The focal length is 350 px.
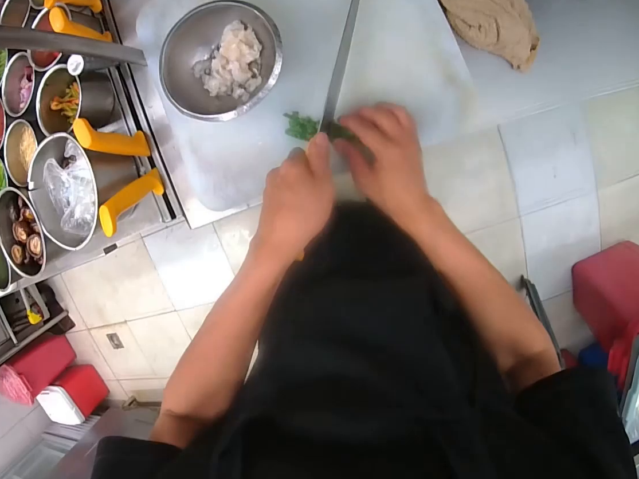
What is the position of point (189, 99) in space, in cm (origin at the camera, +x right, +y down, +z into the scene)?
(-16.7, -18.5, 41.1)

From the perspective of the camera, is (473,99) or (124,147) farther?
(124,147)

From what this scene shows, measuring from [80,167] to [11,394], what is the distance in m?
1.997

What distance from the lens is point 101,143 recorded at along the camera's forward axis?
15.34 inches

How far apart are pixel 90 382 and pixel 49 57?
2100mm

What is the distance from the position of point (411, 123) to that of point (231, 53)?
23.1cm

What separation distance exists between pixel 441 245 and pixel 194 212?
36.5 centimetres

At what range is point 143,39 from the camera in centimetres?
40.7

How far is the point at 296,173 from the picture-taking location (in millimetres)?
340

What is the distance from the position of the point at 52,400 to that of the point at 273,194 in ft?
7.707

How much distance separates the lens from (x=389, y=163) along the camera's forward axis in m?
0.369

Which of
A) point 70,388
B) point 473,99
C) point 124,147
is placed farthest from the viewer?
point 70,388

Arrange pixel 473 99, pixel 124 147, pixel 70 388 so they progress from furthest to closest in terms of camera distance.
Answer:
pixel 70 388 > pixel 124 147 > pixel 473 99

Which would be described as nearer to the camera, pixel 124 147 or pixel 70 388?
pixel 124 147

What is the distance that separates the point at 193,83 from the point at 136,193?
180 mm

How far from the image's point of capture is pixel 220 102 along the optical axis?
16.36 inches

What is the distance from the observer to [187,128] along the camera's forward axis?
451 millimetres

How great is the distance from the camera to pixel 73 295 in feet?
5.553

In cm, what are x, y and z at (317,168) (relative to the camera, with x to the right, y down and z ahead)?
(-0.1, -7.1, 34.6)

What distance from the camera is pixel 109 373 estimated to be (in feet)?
6.144

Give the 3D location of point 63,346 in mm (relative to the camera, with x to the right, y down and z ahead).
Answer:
(-1598, 693, 1714)

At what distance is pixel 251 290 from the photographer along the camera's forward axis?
328mm

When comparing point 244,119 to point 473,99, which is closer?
point 473,99
